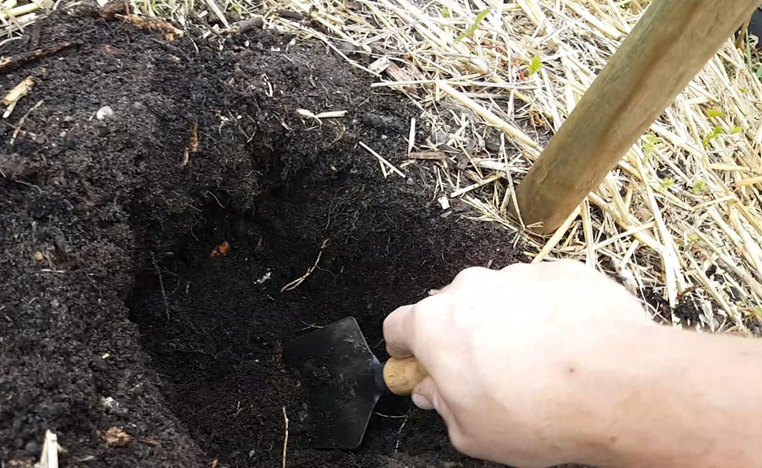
Query: From this vantage point, how far off is the small twig located at 161,285 (cm)?
Result: 67.9 centimeters
Query: What is the Euclidean distance between the gardening trowel located at 346,381 and the spot at 600,31 (cm)?
Result: 40.5 centimeters
Query: In this picture, how far from the camera is the gardening trowel (cm)?
Result: 67.0 centimeters
Query: Depth of the spot at 44,390 minus depth of the spot at 738,388 (cm)?
Result: 7.9 centimeters
